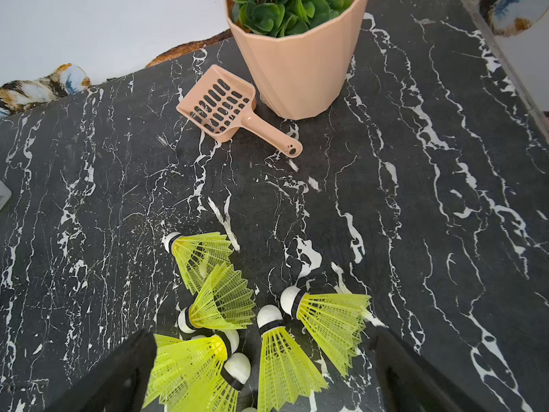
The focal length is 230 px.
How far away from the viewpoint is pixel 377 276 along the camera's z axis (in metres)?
0.242

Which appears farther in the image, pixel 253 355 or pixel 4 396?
pixel 4 396

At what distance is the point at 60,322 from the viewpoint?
11.36 inches

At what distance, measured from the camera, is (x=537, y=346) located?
20.5 cm

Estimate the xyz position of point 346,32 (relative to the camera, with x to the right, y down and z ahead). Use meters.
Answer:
(0.062, -0.141, 0.206)

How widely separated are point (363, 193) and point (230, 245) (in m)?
0.166

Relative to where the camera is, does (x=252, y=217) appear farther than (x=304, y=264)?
Yes

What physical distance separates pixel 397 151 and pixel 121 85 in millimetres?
464

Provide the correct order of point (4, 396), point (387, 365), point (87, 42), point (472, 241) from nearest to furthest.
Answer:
1. point (387, 365)
2. point (472, 241)
3. point (4, 396)
4. point (87, 42)

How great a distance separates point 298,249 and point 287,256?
0.047 feet

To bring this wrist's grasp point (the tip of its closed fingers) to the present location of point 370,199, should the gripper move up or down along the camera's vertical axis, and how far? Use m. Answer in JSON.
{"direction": "up", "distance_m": 0.058}

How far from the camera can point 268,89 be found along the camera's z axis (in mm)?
264

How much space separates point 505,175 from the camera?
0.818ft

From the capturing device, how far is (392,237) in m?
0.250

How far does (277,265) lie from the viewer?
0.263 meters

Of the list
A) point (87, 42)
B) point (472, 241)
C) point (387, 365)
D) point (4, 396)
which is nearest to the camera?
point (387, 365)

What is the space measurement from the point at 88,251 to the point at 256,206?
249mm

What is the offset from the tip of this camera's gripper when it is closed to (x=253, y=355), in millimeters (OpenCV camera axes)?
(-19, 97, 149)

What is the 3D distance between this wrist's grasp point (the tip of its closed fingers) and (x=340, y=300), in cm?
13.0

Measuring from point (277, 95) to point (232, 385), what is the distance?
0.941 feet

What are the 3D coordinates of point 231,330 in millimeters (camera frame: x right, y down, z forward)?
(-46, 121, 238)

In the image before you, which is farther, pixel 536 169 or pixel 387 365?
pixel 536 169

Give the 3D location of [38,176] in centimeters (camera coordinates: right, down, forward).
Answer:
(-40.9, -4.8, 38.0)

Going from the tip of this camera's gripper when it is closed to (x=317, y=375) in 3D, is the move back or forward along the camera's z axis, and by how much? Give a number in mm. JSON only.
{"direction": "forward", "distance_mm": 104}

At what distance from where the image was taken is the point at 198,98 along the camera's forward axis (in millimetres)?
341

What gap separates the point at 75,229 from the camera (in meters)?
0.330

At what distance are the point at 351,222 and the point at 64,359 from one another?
0.384 metres
